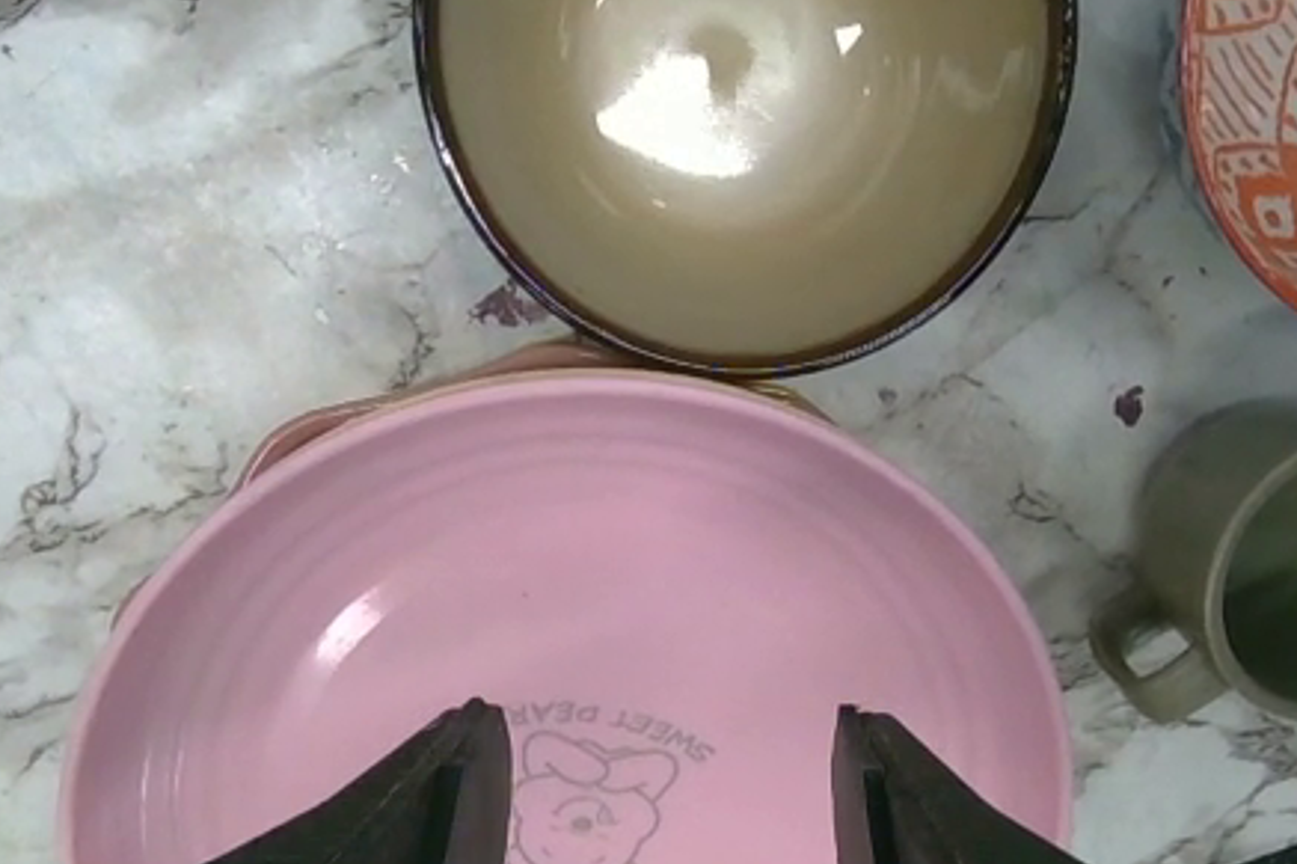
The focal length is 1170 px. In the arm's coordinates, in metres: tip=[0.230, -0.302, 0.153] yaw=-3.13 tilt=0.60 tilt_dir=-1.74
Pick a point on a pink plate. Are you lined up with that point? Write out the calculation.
Pink plate: at (669, 568)
Spot straight below the gripper: (634, 566)
Gap right in the picture ≈ 0.007 m
Gap up in the picture ≈ 0.000 m
Picture right, in the arm's axes = (cos(yaw), sin(yaw)) = (cos(-3.13), sin(-3.13)) = (-1.000, -0.012)
Picture up, in the arm's axes = (-sin(yaw), cos(yaw)) = (0.012, -1.000)
Move = gap right · picture right + gap up · picture up = 0.007 · (-1.000, -0.012) + 0.000 · (0.012, -1.000) = (-0.007, 0.000) m
Target = tip + move = (0.230, -0.302) + (-0.007, 0.000) = (0.223, -0.302) m
Length of the move = √((-0.007)² + 0.000²) = 0.007 m
Lined up (within 0.02 m)? 0.007 < 0.02, so yes
